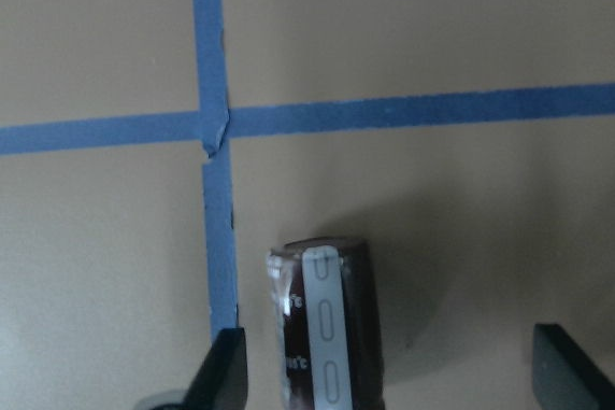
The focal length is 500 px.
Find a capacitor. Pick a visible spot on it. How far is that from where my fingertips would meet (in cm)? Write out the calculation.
Where the fingertips would meet: pixel (385, 340), depth ≈ 16.0 cm
Capacitor: pixel (324, 281), depth ≈ 13.1 cm
Forward = object depth − fingertip depth = 13.1 − 16.0 = -2.9 cm
Right of the fingertips ≈ -1.8 cm
Down from the fingertips ≈ -2.6 cm
Straight-line distance = √(forward² + right² + down²) = √((-2.9)² + (-1.8)² + (-2.6)²) = 4.3 cm
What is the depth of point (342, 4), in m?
0.161
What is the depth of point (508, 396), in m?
0.154
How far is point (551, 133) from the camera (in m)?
0.153
